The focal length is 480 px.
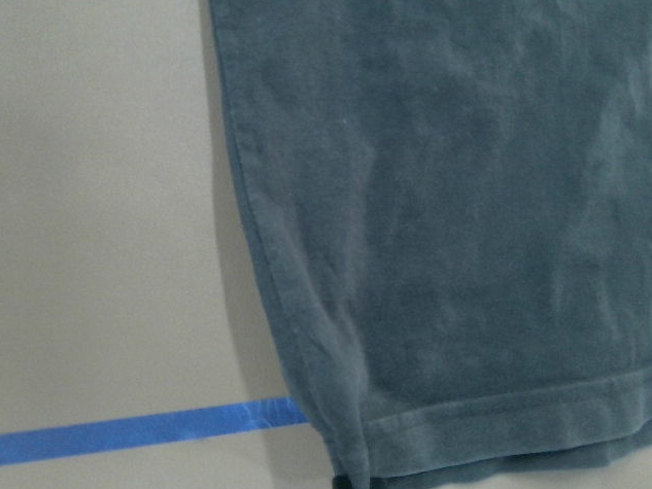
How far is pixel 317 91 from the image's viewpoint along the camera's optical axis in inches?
6.91

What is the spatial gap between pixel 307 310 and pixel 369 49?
100mm

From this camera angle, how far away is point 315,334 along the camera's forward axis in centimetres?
15.9

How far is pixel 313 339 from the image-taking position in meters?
0.158

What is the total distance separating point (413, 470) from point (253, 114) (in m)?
0.141

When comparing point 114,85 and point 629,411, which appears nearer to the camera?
point 114,85

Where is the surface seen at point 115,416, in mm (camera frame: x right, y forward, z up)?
(-69, 157, -57)

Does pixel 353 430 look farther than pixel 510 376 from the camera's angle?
No

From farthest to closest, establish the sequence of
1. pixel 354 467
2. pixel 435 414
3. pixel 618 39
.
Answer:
1. pixel 618 39
2. pixel 435 414
3. pixel 354 467

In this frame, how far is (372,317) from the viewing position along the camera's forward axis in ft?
0.575

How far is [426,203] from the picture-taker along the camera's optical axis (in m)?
0.182

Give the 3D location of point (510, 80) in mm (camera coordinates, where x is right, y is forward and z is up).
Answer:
(74, 192, 66)

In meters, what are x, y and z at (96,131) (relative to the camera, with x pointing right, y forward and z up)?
(-0.077, 0.161, 0.038)

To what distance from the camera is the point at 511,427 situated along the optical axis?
0.183 m

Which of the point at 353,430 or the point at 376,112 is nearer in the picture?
the point at 353,430

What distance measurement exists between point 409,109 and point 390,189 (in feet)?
0.104

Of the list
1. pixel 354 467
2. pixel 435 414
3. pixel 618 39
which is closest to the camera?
pixel 354 467

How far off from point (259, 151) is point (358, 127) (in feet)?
0.127

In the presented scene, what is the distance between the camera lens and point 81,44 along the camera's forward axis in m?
0.162

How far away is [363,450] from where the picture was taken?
159 mm

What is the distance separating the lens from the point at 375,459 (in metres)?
0.170

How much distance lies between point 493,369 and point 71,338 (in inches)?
5.95

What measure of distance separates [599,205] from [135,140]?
18.2 centimetres
